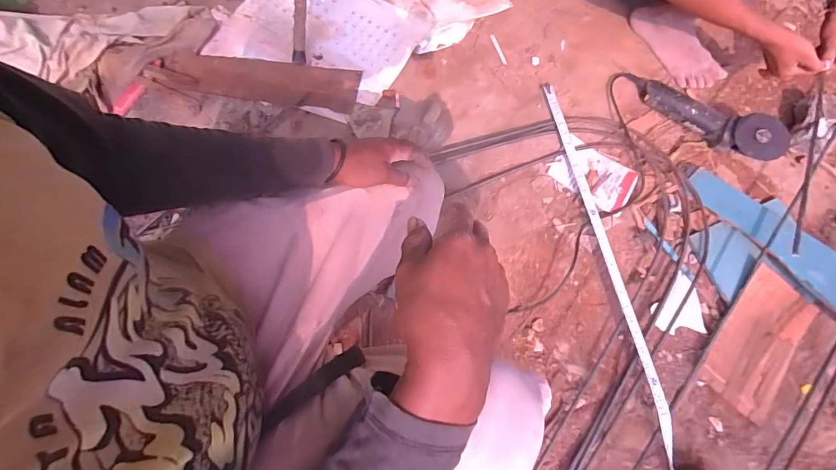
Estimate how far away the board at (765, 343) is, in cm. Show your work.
Opposite edges: (787, 281), (727, 401)
Physical size ≈ 24.5 cm
Size in the image = sqrt((787 - 727)^2 + (401 - 281)^2) = 134 px
Focal length ≈ 430 px
Depth = focal length * physical size / size in the image = 430 * 24.5 / 134 = 78.6 cm
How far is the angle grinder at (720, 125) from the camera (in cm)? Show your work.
Opposite edges: (639, 97), (790, 143)
Physical size ≈ 34.2 cm
Size in the image = sqrt((790 - 639)^2 + (143 - 97)^2) = 158 px
Depth = focal length * physical size / size in the image = 430 * 34.2 / 158 = 93.1 cm
